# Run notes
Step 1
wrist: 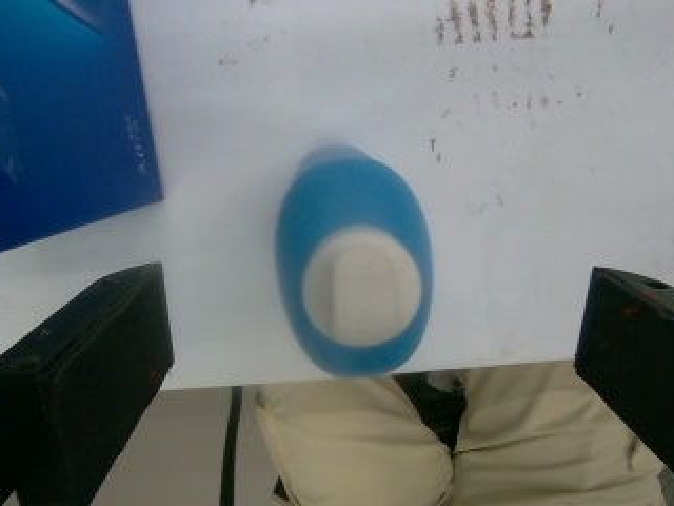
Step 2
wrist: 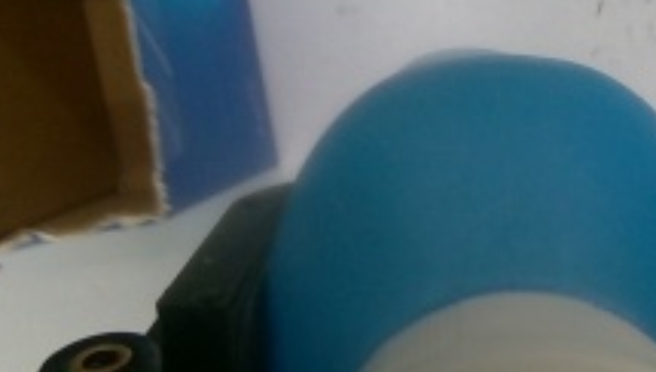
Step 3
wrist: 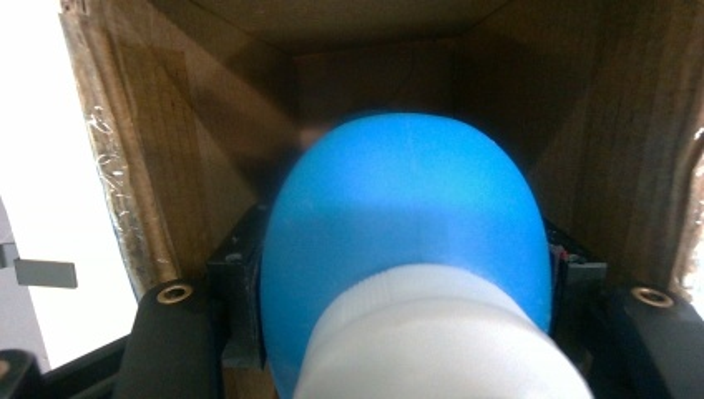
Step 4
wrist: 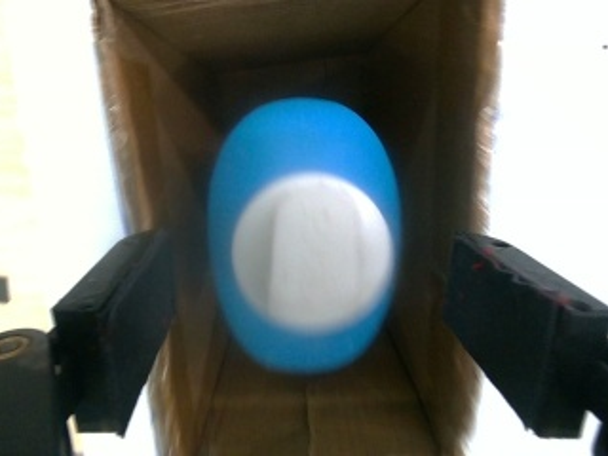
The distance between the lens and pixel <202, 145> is 19 cm.
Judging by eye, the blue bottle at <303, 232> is 10 cm from the camera.
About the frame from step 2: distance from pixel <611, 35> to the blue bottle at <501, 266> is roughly 33 cm
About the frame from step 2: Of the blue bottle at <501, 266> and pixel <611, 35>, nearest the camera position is the blue bottle at <501, 266>.
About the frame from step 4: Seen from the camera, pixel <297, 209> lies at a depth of 10 cm.
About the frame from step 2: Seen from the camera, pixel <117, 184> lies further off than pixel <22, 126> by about 8 cm.
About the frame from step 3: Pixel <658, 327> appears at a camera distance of 6 cm.
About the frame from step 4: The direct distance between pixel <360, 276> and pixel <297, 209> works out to 2 cm.
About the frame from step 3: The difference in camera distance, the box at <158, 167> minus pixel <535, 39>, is -4 cm.
